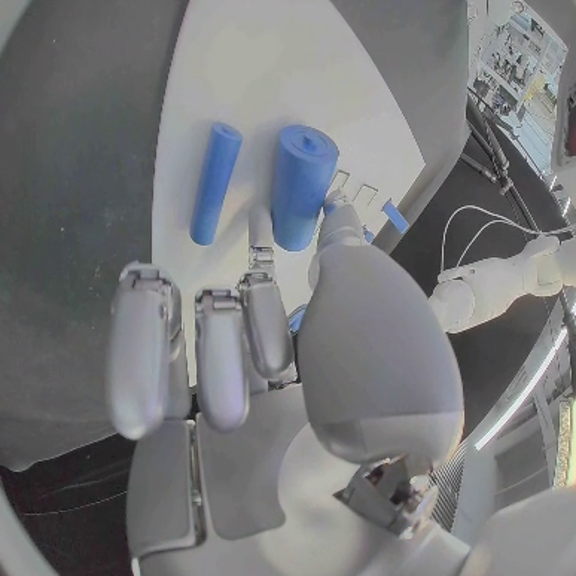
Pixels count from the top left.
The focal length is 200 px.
What distance separates the surface at (x=218, y=94) from the surface at (x=174, y=222)? 2.3 inches.
Out of the surface at (x=383, y=158) and the surface at (x=460, y=293), which one is the farther away? The surface at (x=460, y=293).
Which is further off, the surface at (x=368, y=216) or the surface at (x=384, y=103)? The surface at (x=368, y=216).
Which is closest to the camera between the surface at (x=462, y=299) and the surface at (x=218, y=94)? The surface at (x=218, y=94).
